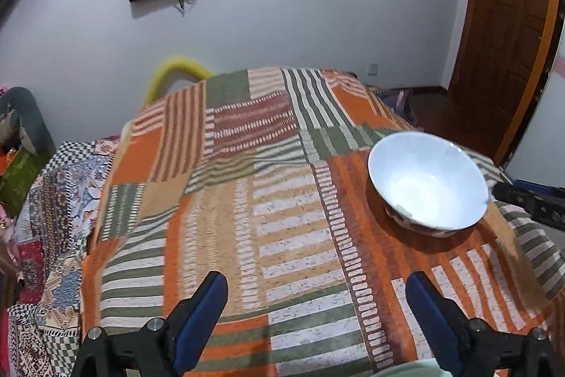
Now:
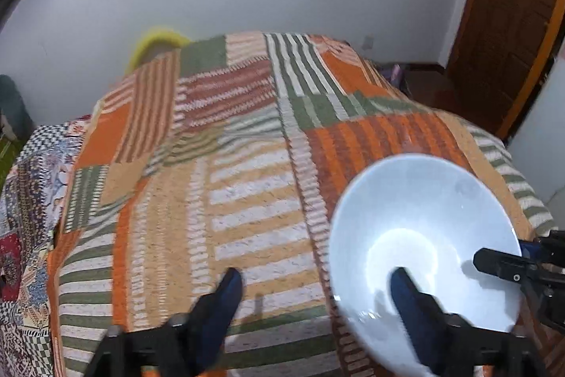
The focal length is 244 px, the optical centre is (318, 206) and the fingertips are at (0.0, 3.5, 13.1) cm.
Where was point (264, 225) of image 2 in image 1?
[298, 230]
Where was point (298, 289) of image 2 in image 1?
[326, 274]
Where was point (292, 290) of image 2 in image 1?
[321, 275]
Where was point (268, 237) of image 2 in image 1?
[301, 239]
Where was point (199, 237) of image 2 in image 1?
[245, 240]
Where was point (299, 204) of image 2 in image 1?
[324, 215]
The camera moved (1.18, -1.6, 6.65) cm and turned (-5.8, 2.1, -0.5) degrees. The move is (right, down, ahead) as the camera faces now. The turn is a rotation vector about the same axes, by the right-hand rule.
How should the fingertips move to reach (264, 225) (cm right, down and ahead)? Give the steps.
Same point in image 1: (298, 230)
Lens distortion: small
Corrected for the turn = (298, 230) rotated by (5.8, -2.1, 0.5) degrees = (289, 205)
Shift in x = 289 - 264 = 25 px
Pixels from centre = 289 - 318 = -29 px
Depth = (focal length * move right - pixels from centre * move ahead) / shift = (244 * 1.18 - (-29) * 6.65) / 25 = (287.92 - (-192.85)) / 25 = 480.77 / 25 = 19.2 cm
Right of the camera = (x - centre x) * depth / focal length = (264 - 318) * 19.2 / 244 = -4.2 cm
Down from the camera = (y - centre y) * depth / focal length = (225 - 206) * 19.2 / 244 = 1.5 cm
Offset = (right, down, depth) - fingertips = (-4.2, 1.5, 19.2) - (0.0, 3.5, 13.1) = (-4.2, -2.0, 6.1) cm
If I closed now, would that point be between the fingertips? no
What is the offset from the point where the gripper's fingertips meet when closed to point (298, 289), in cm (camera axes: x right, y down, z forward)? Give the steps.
Same point in image 1: (326, 274)
Lens distortion: small
Corrected for the turn = (326, 274) rotated by (5.8, -2.1, 0.5) degrees = (316, 248)
Shift in y = 248 - 289 = -41 px
Pixels from centre = 248 - 206 = 42 px
Depth = (focal length * move down - pixels from centre * move ahead) / shift = (244 * (-1.6) - 42 * 6.65) / (-41) = (-390.4 - 279.3) / (-41) = -669.7 / (-41) = 16.3 cm
Right of the camera ≈ -1.3 cm
Down from the camera ≈ 5.7 cm
Offset = (right, down, depth) - fingertips = (-1.3, 5.7, 16.3) - (0.0, 3.5, 13.1) = (-1.3, 2.2, 3.2) cm
If I closed now, would that point be between the fingertips? no
